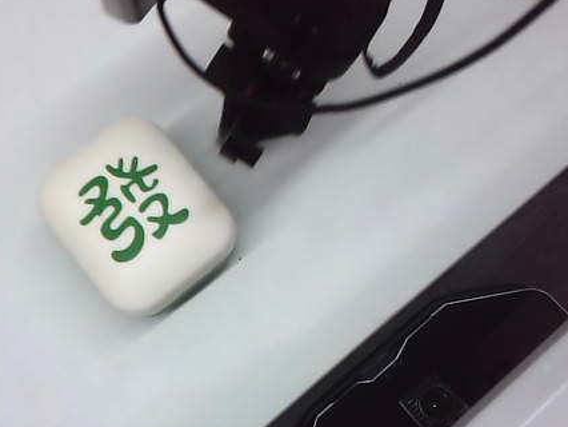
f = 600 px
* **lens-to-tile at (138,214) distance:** 35 centimetres.
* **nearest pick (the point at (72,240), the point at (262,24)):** The point at (262,24).
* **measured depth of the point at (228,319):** 39 centimetres.
